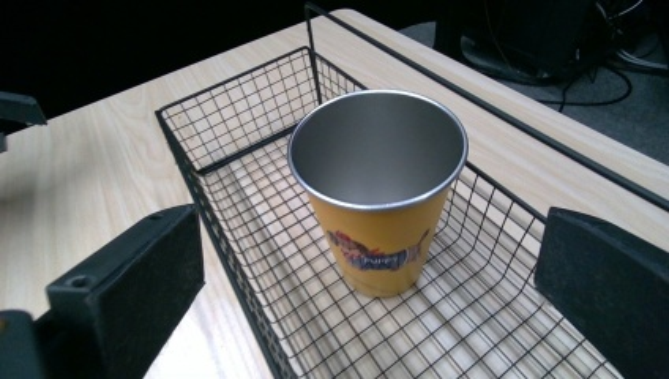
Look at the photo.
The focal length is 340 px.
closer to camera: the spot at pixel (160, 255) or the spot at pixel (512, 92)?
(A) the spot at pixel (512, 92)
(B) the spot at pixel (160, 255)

B

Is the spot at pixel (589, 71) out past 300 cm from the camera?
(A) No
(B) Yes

A

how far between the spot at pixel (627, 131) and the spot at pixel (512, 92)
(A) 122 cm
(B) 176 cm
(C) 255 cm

A

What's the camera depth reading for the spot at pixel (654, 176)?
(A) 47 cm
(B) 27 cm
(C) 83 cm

B

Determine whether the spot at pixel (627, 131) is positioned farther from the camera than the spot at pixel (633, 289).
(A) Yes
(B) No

A

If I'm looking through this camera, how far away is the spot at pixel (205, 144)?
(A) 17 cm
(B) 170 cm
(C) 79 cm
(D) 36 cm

D

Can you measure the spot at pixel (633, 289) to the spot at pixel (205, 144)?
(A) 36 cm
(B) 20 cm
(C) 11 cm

A

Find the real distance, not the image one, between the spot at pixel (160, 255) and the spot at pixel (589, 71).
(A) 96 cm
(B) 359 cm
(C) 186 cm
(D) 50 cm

C

